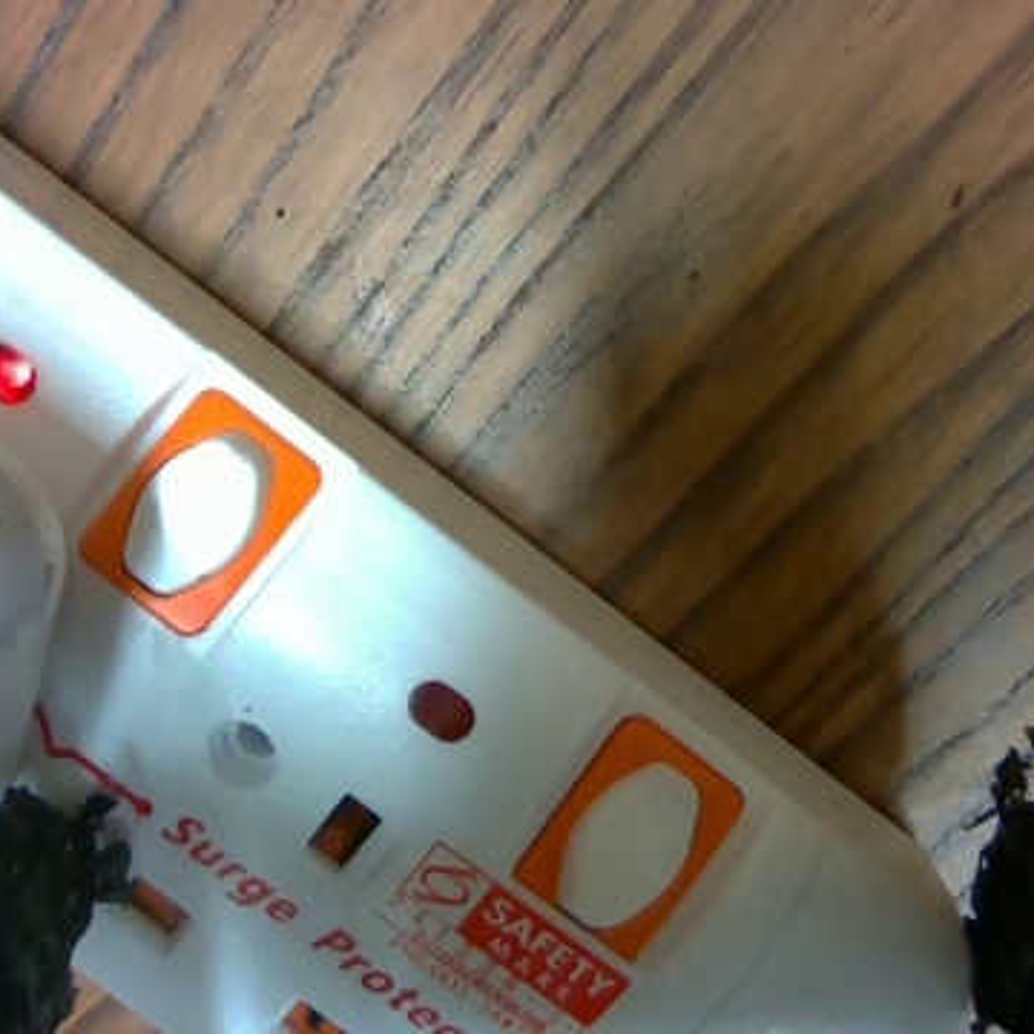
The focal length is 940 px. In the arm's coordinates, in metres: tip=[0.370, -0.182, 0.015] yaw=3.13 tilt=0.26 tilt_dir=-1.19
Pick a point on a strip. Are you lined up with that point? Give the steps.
Strip: pixel (460, 662)
Spot straight below the gripper: (536, 854)
Gap right in the image ≈ -0.008 m
Gap up in the image ≈ 0.019 m
Image right, in the arm's axes = (cos(yaw), sin(yaw)) = (cos(3.13), sin(3.13)) = (-1.000, 0.012)
Image up, in the arm's axes = (-sin(yaw), cos(yaw)) = (-0.012, -1.000)
Move = gap right × image right + gap up × image up = -0.008 × (-1.000, 0.012) + 0.019 × (-0.012, -1.000) = (0.008, -0.019) m
Target = tip + move = (0.370, -0.182) + (0.008, -0.019) = (0.378, -0.201) m
Distance to move = √(0.008² + (-0.019)²) = 0.021 m
Lined up (within 0.02 m)? 0.021 ≥ 0.02, so no
